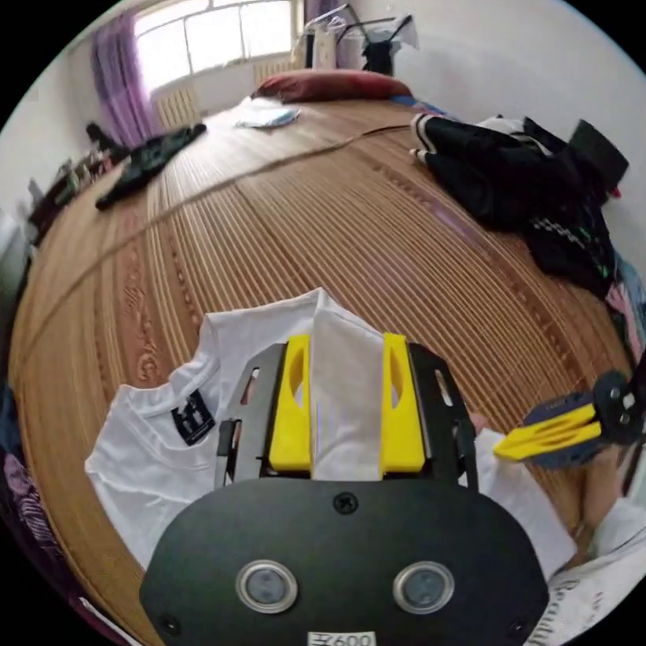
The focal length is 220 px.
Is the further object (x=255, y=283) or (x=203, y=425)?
(x=255, y=283)

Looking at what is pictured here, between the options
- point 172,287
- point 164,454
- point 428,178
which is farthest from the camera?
point 428,178

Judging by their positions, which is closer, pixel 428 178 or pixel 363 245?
pixel 363 245

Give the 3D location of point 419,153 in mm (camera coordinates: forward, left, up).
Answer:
(545, -288, 542)

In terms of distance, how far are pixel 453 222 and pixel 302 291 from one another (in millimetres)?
422

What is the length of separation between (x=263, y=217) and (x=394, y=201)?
1.100 ft

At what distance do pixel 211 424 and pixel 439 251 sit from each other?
573 mm

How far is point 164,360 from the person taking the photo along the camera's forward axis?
0.387 metres

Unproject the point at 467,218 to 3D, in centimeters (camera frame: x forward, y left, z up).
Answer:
(47.7, -37.4, 28.6)

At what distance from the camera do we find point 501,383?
1.066ft

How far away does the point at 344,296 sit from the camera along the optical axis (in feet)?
1.372

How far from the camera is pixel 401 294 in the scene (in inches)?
16.21

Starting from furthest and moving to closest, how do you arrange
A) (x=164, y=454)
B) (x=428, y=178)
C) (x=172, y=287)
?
1. (x=428, y=178)
2. (x=172, y=287)
3. (x=164, y=454)

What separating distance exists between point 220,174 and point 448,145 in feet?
2.451

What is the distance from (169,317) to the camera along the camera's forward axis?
424mm

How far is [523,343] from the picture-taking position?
1.137 feet

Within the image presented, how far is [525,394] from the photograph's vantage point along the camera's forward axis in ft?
1.011

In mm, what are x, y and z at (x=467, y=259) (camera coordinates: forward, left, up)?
(431, -327, 150)

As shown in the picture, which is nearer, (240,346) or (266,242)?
(240,346)

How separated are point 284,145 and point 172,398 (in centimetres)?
88.3

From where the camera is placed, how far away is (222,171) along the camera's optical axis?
0.648 metres

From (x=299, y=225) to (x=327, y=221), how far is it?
0.065 m

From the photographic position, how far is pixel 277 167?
0.621 m
